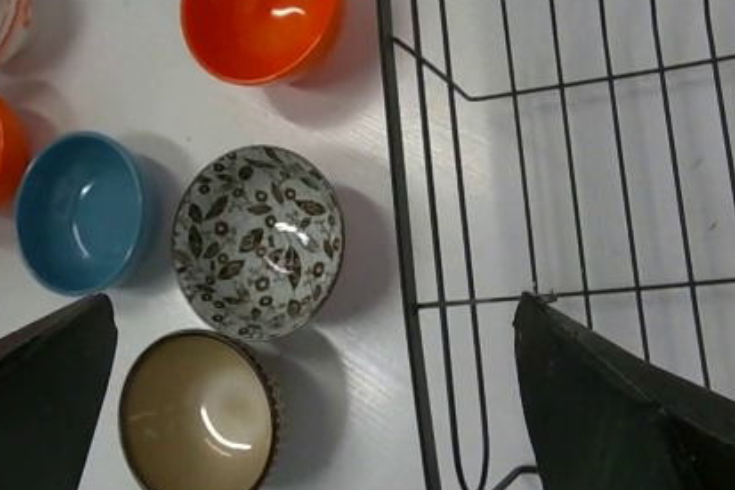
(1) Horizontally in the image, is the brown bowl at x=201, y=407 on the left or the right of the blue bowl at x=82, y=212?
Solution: Right.
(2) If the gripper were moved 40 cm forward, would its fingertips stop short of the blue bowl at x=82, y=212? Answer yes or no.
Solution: No.
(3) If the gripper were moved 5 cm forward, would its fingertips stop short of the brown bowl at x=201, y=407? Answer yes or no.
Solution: Yes.
